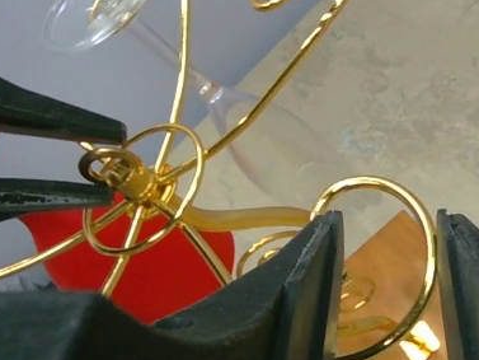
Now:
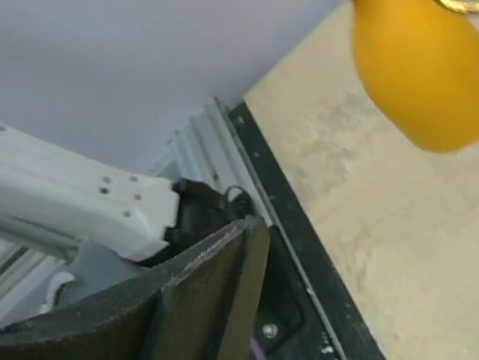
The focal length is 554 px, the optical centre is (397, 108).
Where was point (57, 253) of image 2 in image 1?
out of view
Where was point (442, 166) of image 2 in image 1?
out of view
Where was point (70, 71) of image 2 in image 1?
out of view
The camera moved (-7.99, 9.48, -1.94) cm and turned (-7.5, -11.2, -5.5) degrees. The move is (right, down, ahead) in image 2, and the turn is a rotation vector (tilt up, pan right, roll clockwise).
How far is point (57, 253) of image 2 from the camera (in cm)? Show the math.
Match in image 1: out of view, so can't triangulate
Depth by eye ≈ 77.7 cm
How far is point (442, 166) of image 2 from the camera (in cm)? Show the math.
Match in image 1: out of view, so can't triangulate
Depth by eye ≈ 56.7 cm
